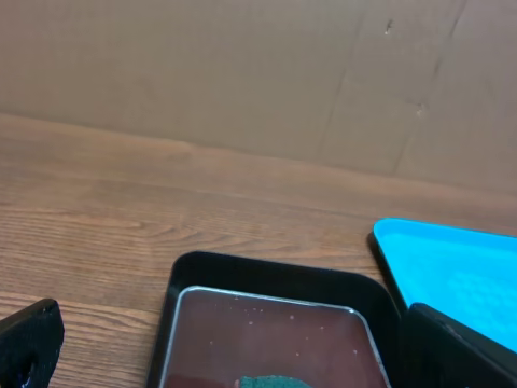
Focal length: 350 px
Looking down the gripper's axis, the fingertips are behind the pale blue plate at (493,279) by 25.2 cm.
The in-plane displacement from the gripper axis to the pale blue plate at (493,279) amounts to 30.6 cm to the right and 19.6 cm down.
